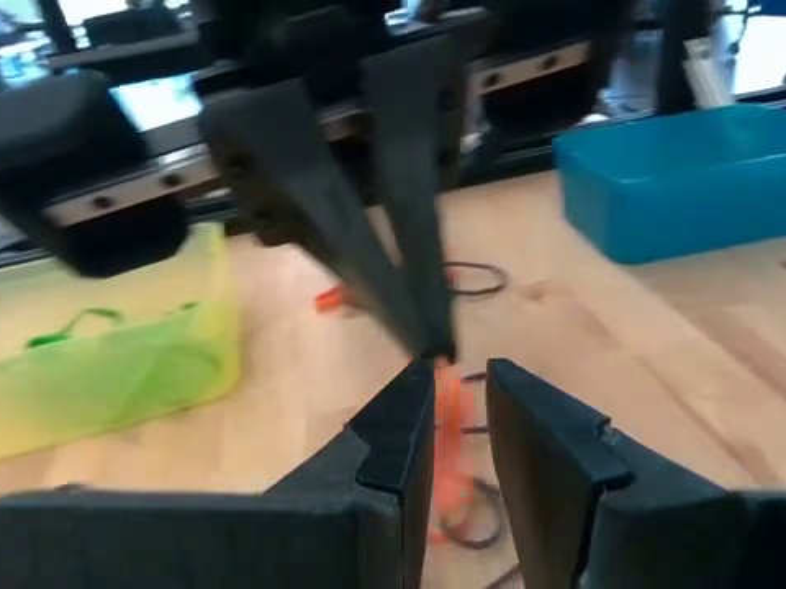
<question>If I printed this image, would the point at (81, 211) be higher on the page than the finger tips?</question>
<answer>yes</answer>
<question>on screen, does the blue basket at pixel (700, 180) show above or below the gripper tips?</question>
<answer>above</answer>
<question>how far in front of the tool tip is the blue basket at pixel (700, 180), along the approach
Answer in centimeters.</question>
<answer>25.6 cm</answer>
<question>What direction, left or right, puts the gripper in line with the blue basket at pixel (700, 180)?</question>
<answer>right</answer>
